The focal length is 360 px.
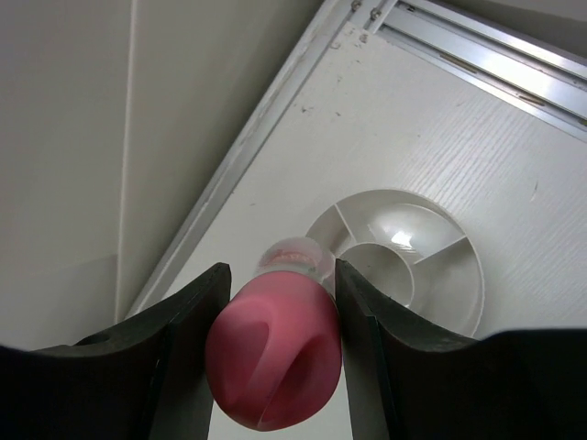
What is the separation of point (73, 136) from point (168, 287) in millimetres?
247

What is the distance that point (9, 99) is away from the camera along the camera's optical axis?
0.277 meters

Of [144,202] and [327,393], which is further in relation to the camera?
[144,202]

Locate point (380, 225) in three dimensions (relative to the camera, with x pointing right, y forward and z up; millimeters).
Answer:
(80, 341, -2)

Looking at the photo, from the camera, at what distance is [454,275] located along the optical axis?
1.056 ft

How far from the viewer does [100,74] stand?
12.51 inches

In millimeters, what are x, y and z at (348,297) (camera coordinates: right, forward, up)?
(16, 111, -23)

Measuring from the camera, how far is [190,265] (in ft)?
1.605

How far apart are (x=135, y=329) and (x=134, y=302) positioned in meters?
0.527

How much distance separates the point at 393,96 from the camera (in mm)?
384

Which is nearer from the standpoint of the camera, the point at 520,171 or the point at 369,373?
the point at 369,373

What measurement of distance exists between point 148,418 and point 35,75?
1.041 ft

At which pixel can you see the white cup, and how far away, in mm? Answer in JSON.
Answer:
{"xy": [463, 303], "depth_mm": 315}

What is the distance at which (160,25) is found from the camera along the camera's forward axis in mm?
332

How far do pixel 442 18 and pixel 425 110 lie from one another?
110 millimetres

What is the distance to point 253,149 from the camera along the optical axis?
467 mm

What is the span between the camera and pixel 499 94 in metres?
0.344
